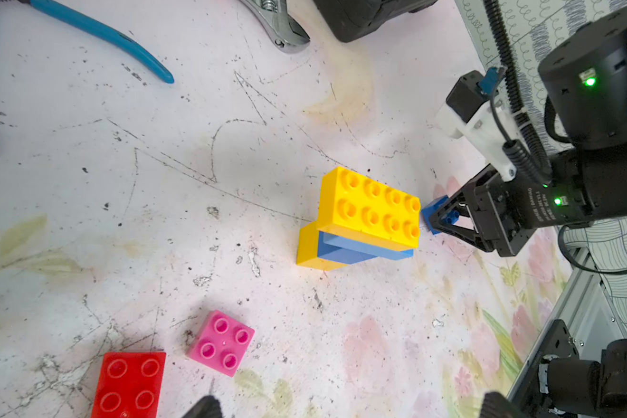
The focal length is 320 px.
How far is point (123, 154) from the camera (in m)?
0.223
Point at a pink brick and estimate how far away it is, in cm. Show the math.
Position in the image: (223, 341)
Opposite edges: (200, 332), (243, 354)
Apparent span = sqrt((243 - 200)^2 + (354 - 332)^2) = 48 px
Actual span: about 3.3 cm
Distance = focal length * actual span / apparent span = 320 * 3.3 / 48 = 22.0 cm
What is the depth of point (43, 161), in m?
0.198
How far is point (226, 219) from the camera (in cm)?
25.4
